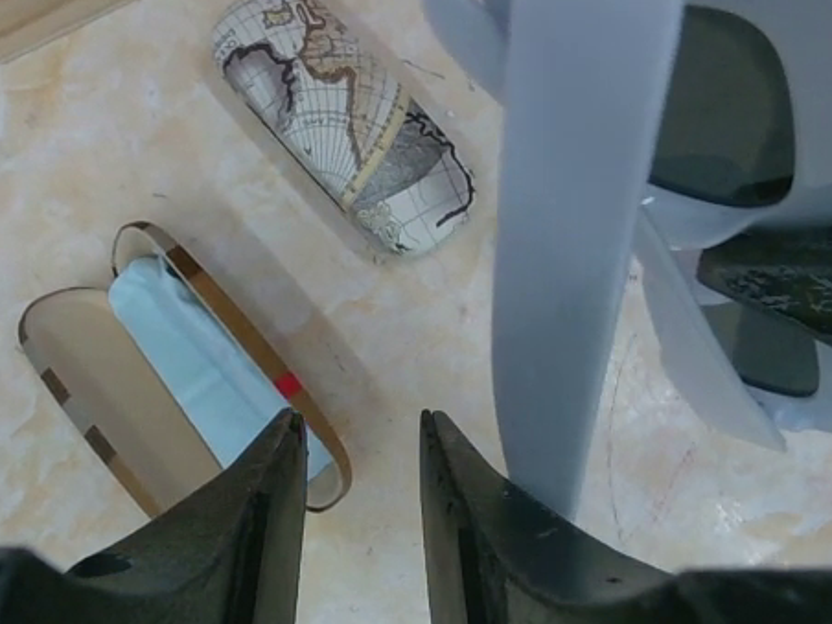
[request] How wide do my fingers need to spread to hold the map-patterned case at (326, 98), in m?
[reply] 0.061m or so.
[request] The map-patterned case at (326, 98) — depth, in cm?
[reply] I'd estimate 33.4cm.
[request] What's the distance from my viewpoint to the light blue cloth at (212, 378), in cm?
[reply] I'd estimate 34.7cm.
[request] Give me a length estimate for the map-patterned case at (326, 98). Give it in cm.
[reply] close to 15.2cm
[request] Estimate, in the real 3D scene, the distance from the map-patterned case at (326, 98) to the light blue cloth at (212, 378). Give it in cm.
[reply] roughly 14.3cm
